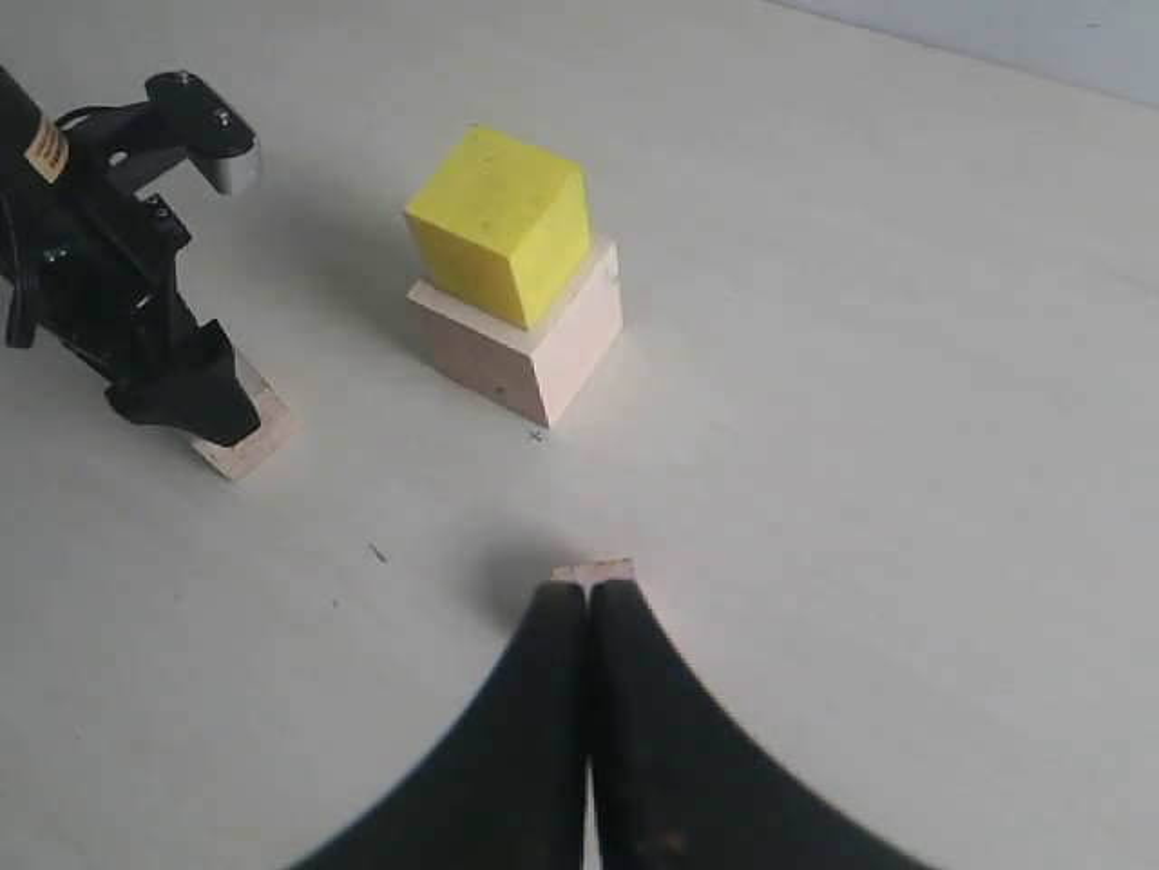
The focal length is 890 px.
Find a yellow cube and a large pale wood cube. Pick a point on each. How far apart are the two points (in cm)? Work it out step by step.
Yellow cube: at (502, 218), depth ≈ 39.6 cm
Large pale wood cube: at (517, 347), depth ≈ 43.9 cm
Difference in the image plane ≈ 5.5 cm
Depth difference = 43.9 − 39.6 = 4.3 cm
Straight-line distance = √(difference in the image plane² + depth difference²) = √(5.5² + 4.3²) = 7.0 cm
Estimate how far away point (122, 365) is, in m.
0.392
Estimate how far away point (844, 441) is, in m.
0.484
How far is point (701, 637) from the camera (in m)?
0.441
